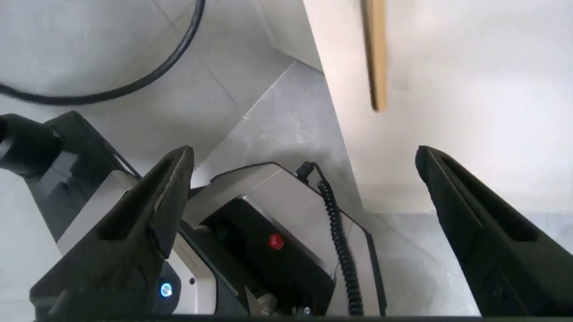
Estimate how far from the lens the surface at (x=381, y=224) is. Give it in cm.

70.3 cm

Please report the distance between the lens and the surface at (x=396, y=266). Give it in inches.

25.9 in

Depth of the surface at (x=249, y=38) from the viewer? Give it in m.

0.846 m

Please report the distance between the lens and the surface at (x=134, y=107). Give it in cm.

74.0 cm

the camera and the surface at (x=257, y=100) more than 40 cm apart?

yep

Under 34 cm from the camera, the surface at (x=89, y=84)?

nope

